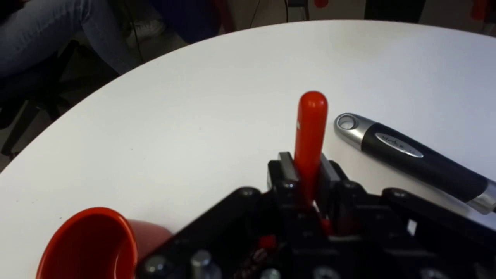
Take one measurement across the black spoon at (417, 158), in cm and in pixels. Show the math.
Real size: about 2.6 cm
Opposite edges: (410, 174), (424, 145)
Size in pixels = sqrt((424 - 410)^2 + (174 - 145)^2) = 32 px
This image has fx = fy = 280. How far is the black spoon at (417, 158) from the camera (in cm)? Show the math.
Depth = focal length * real size / size in pixels = 280 * 2.6 / 32 = 22.8 cm
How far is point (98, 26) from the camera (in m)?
1.017
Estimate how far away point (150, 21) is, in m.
1.492
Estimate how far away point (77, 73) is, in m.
1.583
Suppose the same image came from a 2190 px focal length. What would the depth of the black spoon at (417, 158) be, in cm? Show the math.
Depth = focal length * real size / size in pixels = 2190 * 2.6 / 32 = 177.9 cm
